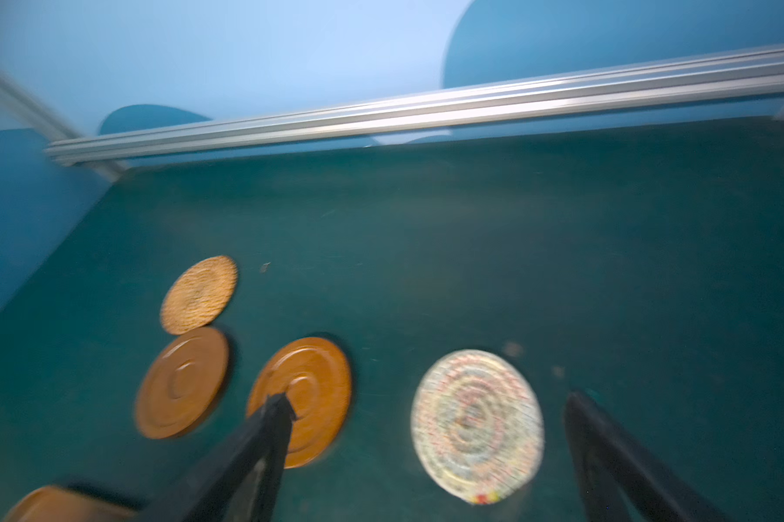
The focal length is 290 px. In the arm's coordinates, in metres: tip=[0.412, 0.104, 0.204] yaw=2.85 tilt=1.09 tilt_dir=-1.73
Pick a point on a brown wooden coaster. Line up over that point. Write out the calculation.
Brown wooden coaster: at (184, 377)
Going straight down, the gripper lands at: (469, 438)
Offset right in the image ≈ -0.319 m
Offset up in the image ≈ 0.059 m
Image right, in the arm's axes = (cos(yaw), sin(yaw)) = (cos(2.85), sin(2.85)) = (-0.958, 0.287)
Image up, in the arm's axes = (-sin(yaw), cos(yaw)) = (-0.287, -0.958)
Move = offset right × image right + offset up × image up = -0.319 × (-0.958, 0.287) + 0.059 × (-0.287, -0.958) = (0.289, -0.148) m
New position = tip + move = (0.412, 0.104) + (0.289, -0.148) = (0.701, -0.044) m
Distance to move = √(0.289² + (-0.148)²) = 0.325 m
Lined up before the move (within 0.02 m)? 0.325 ≥ 0.02, so no
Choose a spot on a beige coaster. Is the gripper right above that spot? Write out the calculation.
Beige coaster: at (201, 290)
Going straight down, the gripper lands at: (469, 438)
Offset right in the image ≈ -0.354 m
Offset up in the image ≈ 0.166 m
Image right, in the arm's axes = (cos(yaw), sin(yaw)) = (cos(2.85), sin(2.85)) = (-0.958, 0.287)
Image up, in the arm's axes = (-sin(yaw), cos(yaw)) = (-0.287, -0.958)
Move = offset right × image right + offset up × image up = -0.354 × (-0.958, 0.287) + 0.166 × (-0.287, -0.958) = (0.291, -0.261) m
New position = tip + move = (0.412, 0.104) + (0.291, -0.261) = (0.703, -0.157) m
Distance to move = √(0.291² + (-0.261)²) = 0.391 m
Lined up (within 0.02 m)? 0.391 ≥ 0.02, so no
